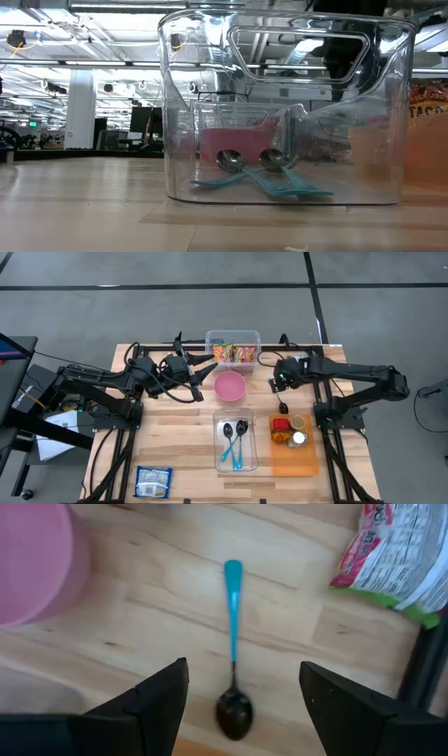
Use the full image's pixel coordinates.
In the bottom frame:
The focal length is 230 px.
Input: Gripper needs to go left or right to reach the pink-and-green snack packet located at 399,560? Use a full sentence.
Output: To reach the pink-and-green snack packet located at 399,560, the hand has to go right.
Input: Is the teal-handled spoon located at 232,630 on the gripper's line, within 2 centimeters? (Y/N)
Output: N.
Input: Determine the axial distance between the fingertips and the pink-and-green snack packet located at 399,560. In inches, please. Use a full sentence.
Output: In the gripper's forward direction, the gap from the tips to the pink-and-green snack packet located at 399,560 measures 5 inches.
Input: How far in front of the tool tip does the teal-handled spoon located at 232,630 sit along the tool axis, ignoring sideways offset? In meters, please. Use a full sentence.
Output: The gripper's remaining advance to be level with the teal-handled spoon located at 232,630 is 0.14 meters.
